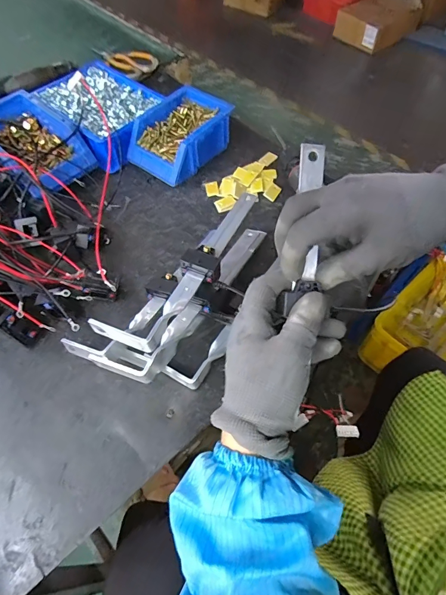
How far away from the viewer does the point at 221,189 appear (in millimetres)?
581

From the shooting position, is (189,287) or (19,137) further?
(19,137)

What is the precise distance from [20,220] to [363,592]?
59.1 cm

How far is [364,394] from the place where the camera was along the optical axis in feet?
3.65

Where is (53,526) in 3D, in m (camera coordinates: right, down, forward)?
(-0.158, 0.214, 0.346)

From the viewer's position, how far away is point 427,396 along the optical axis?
0.62 m

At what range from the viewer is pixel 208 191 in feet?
1.92

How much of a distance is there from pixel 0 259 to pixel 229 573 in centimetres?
42.6

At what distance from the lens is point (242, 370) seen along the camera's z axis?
27.2cm

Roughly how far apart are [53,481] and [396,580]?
357 mm

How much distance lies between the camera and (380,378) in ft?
2.53

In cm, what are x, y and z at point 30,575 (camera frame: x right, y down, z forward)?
(-16.6, 23.9, 32.1)

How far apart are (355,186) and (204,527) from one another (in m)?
0.27

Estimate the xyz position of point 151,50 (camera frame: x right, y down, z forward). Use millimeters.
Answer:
(-153, -531, 800)

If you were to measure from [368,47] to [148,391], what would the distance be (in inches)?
109.38

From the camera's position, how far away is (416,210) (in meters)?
0.26

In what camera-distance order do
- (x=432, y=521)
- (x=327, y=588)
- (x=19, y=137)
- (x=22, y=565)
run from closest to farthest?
(x=327, y=588) < (x=22, y=565) < (x=432, y=521) < (x=19, y=137)

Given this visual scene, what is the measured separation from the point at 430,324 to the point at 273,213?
996 mm

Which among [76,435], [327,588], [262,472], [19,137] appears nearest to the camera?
[262,472]

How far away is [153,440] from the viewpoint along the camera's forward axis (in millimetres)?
382

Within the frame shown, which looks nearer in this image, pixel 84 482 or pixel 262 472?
pixel 262 472

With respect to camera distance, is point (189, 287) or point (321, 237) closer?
point (321, 237)

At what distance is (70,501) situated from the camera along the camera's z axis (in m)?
0.36
